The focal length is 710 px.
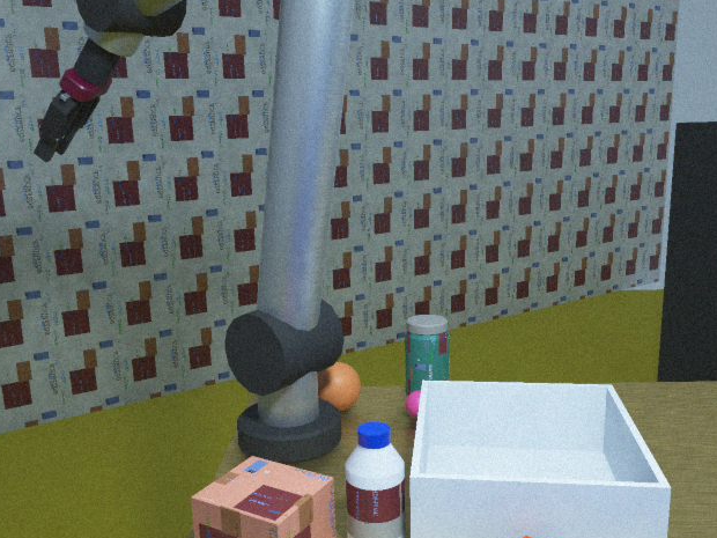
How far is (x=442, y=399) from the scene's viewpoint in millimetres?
835

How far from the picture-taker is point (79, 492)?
102.72 inches

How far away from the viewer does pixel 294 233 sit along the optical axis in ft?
2.525

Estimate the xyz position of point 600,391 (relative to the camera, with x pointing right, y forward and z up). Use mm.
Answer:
(278, 807, -141)

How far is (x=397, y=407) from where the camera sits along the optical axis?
96.9 cm

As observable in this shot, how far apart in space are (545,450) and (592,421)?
6.4 centimetres

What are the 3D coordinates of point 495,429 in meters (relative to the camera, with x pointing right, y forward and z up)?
(0.163, 0.834, -0.191)

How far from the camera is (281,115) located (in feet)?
2.425

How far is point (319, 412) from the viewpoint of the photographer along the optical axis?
87.5 centimetres

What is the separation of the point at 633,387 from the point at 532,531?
1.578 ft

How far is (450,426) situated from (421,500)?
0.752 ft

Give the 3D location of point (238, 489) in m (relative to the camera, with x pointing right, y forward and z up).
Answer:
(-0.108, 0.633, -0.199)

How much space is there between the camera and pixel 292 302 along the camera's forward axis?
0.796 m

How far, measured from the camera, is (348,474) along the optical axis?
0.636 meters

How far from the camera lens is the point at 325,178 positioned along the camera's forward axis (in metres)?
0.763
